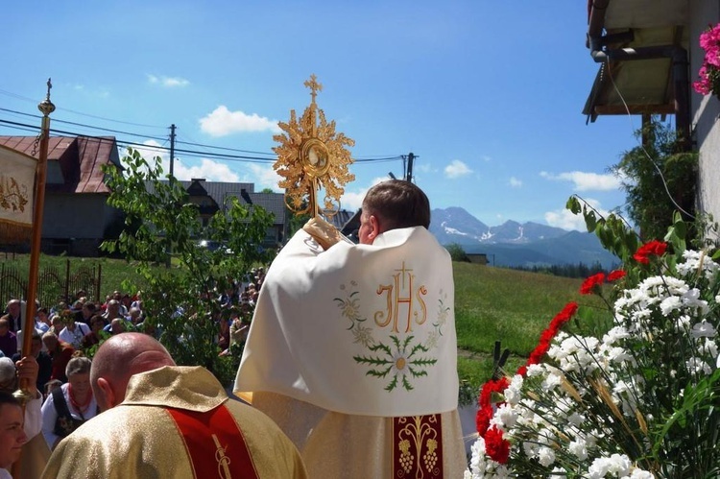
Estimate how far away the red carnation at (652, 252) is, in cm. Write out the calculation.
Endpoints: (634, 260), (666, 242)
Real size ≈ 10.1 cm
Apparent size = √((666 − 634)² + (260 − 242)²) = 37 px
Focal length ≈ 820 px
Distance = focal length × real size / apparent size = 820 × 10.1 / 37 = 223.8 cm
